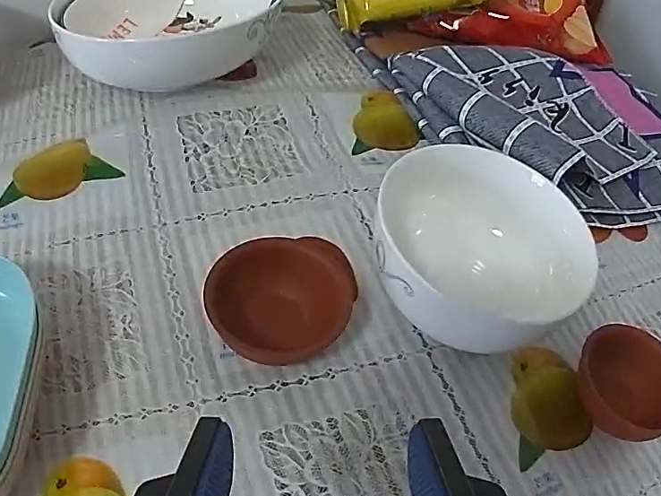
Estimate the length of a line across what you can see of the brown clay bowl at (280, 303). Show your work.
Real size ≈ 7.4 cm
Edges: (203, 303), (357, 299)
Size in the image = √((357 - 203)² + (303 - 299)²) = 154 px
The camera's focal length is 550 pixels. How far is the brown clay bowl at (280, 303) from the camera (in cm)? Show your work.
Depth = focal length × real size / size in the image = 550 × 7.4 / 154 = 26.4 cm
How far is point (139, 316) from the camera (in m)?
0.28
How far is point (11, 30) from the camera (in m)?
0.45
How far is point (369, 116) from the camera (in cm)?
40.4
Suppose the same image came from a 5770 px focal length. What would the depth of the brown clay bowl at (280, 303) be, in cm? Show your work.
Depth = focal length × real size / size in the image = 5770 × 7.4 / 154 = 277.3 cm
